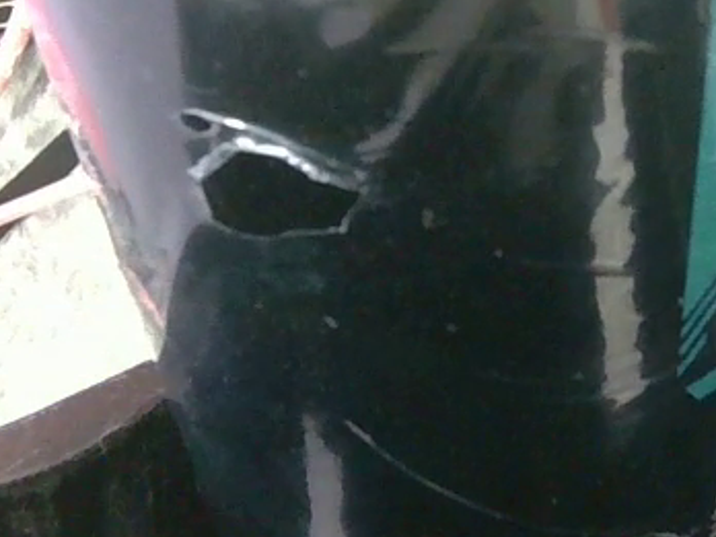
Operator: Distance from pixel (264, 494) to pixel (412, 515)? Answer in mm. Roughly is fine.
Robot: Around 15 mm
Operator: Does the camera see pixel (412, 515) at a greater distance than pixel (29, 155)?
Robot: No
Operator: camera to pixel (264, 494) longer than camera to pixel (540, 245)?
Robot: Yes
